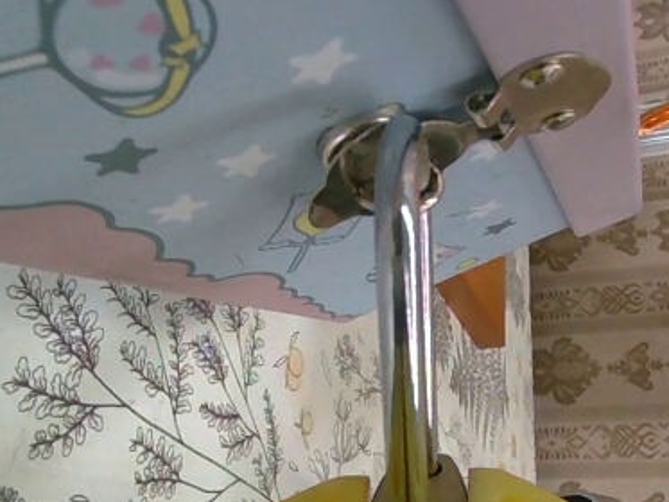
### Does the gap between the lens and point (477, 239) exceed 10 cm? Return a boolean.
true

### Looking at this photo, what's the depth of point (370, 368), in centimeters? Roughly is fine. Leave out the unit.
28

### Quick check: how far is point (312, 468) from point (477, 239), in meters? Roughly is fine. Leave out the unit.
0.12

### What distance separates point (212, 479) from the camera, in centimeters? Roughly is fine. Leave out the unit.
18

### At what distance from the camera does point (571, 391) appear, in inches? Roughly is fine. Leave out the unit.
26

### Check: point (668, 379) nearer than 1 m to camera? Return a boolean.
true

